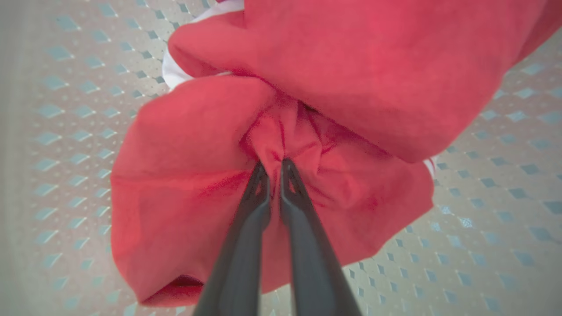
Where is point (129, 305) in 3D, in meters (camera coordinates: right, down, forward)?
(-0.095, 0.097, 0.127)

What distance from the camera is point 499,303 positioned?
0.257 ft

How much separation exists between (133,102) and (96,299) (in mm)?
124

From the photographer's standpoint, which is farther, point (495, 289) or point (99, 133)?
point (99, 133)

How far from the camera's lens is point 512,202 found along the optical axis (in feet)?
0.288

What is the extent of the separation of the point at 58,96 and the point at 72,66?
17 mm

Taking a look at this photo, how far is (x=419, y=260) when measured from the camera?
11.9 centimetres

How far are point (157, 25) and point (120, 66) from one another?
3.6cm

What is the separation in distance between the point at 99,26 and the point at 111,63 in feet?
0.067

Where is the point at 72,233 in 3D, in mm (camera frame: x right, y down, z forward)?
(-126, 50, 123)

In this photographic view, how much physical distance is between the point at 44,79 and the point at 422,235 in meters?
0.212

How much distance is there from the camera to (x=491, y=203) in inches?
3.74

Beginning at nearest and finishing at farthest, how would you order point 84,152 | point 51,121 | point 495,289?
point 495,289
point 51,121
point 84,152

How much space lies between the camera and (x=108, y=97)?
0.128m

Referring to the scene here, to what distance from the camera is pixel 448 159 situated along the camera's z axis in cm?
12.3

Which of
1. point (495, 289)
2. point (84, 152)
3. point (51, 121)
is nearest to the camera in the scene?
point (495, 289)

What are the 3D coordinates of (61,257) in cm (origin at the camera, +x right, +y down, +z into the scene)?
(-12.6, 6.1, 11.4)

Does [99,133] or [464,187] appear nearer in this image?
[464,187]

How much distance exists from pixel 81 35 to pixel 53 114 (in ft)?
0.138

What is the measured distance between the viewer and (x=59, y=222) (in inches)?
4.56

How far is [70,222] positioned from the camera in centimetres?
12.2

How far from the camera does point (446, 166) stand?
0.402ft

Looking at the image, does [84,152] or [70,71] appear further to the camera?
[84,152]
